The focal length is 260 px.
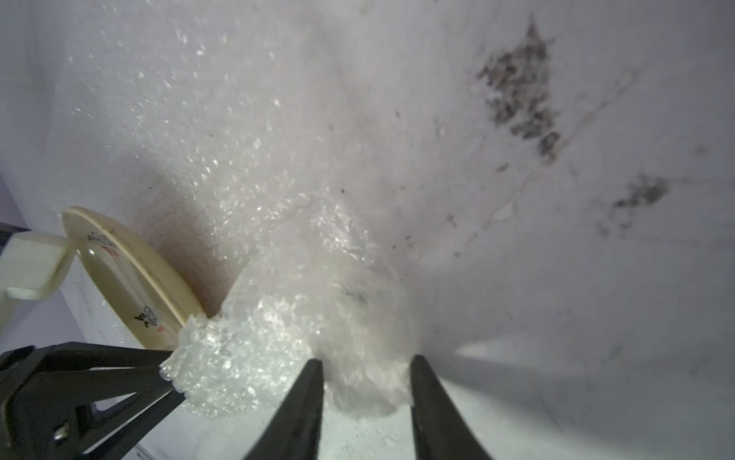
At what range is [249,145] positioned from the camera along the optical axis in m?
0.114

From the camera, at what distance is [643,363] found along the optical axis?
6.4cm

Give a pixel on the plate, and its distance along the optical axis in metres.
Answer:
(131,279), 0.183 metres

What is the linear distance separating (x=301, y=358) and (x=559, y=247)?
100mm

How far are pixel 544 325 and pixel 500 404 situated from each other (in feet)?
0.111

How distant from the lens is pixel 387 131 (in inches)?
3.15

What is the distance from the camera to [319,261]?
0.111 m

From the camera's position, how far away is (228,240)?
145mm

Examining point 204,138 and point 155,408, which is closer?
point 204,138

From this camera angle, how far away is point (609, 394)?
7.0 cm

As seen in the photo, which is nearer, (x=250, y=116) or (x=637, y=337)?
(x=637, y=337)

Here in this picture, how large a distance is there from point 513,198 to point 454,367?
0.060 meters

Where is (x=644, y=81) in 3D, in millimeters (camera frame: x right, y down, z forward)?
(55, -27, 50)

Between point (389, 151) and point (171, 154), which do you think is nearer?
point (389, 151)

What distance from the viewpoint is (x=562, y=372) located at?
74 mm

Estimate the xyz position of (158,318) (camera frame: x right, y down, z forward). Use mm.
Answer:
(-155, 65, 196)

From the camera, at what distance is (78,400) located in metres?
0.143

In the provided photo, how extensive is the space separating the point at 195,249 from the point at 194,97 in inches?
3.49
